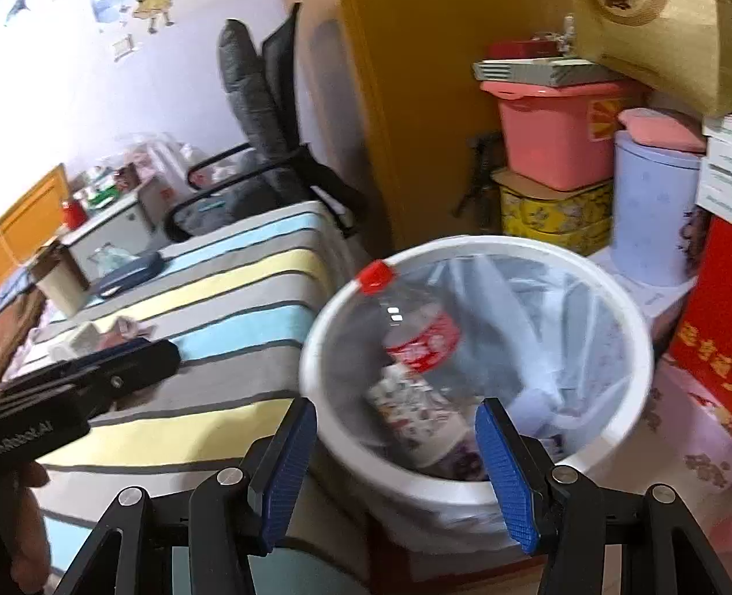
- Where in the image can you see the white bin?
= (634, 380)
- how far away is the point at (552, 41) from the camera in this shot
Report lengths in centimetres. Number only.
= 47.7
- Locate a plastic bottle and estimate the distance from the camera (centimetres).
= (419, 339), 27.3 cm
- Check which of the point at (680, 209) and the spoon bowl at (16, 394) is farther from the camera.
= No spoon bowl in view.
